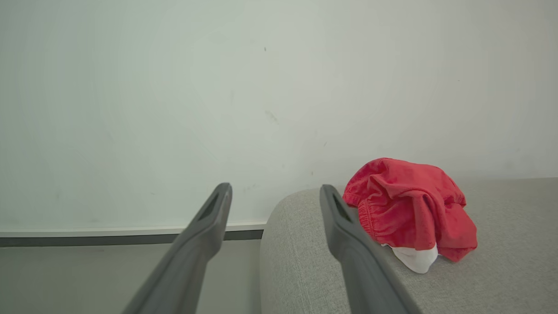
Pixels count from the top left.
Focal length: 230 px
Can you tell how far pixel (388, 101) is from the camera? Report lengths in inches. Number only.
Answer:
25.3
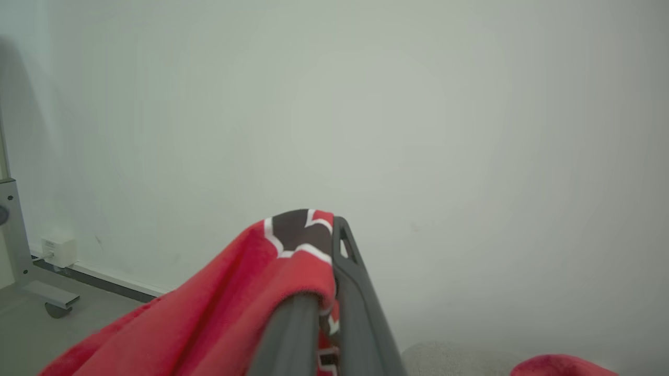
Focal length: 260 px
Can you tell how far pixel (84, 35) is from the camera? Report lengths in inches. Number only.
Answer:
23.5
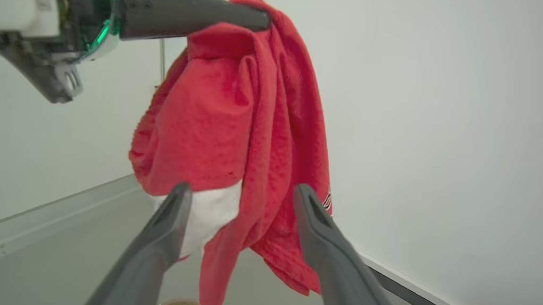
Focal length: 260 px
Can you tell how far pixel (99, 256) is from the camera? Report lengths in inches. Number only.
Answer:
20.8
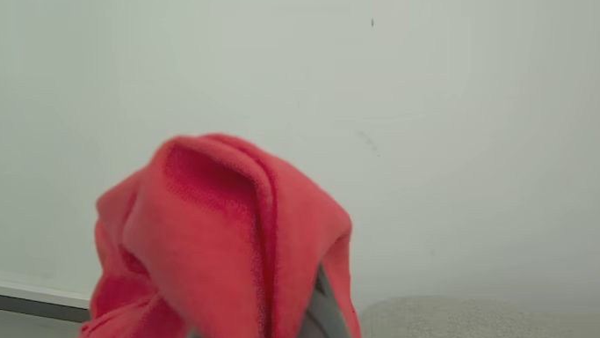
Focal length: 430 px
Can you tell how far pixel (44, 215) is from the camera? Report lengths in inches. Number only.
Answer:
29.1
